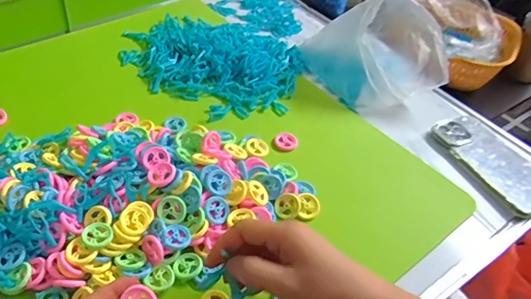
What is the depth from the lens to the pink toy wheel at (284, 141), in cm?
58.5
